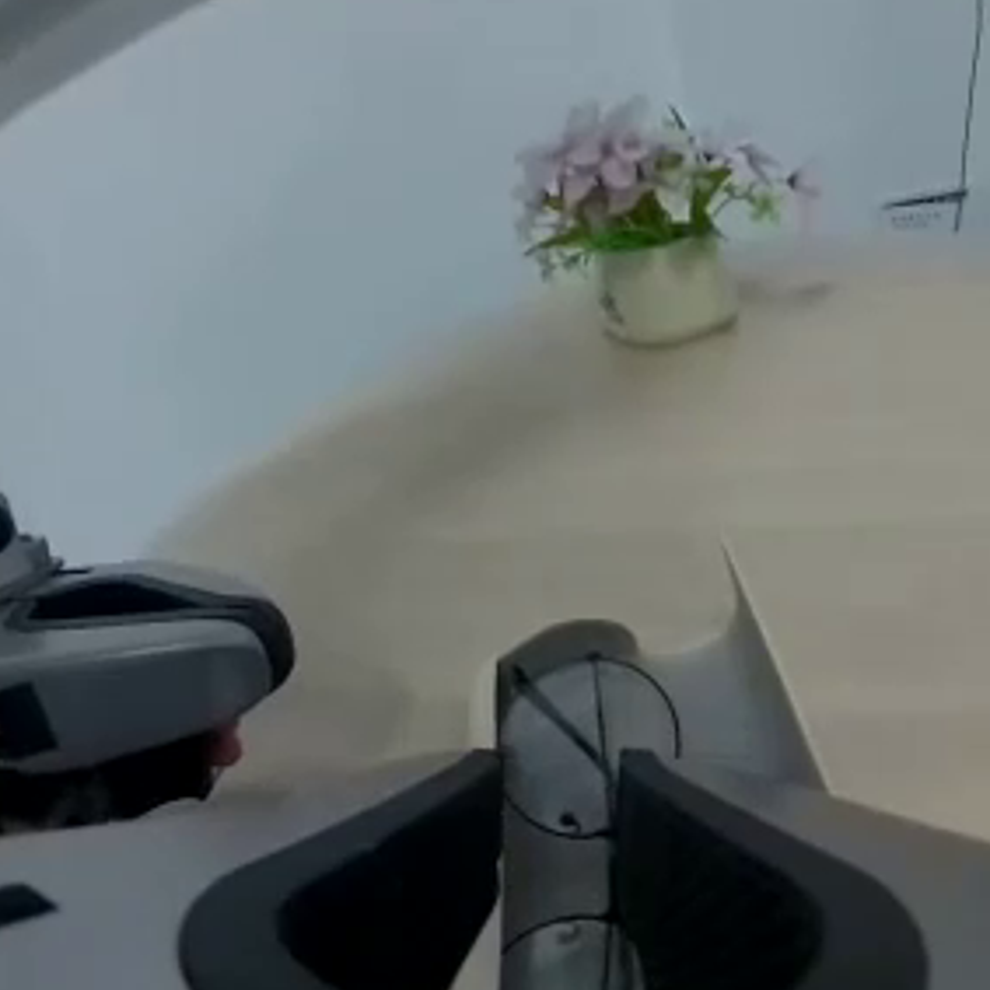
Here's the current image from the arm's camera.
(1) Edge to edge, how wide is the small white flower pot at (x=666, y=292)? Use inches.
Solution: About 2.8 inches
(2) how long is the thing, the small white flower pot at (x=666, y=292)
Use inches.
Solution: About 4.1 inches
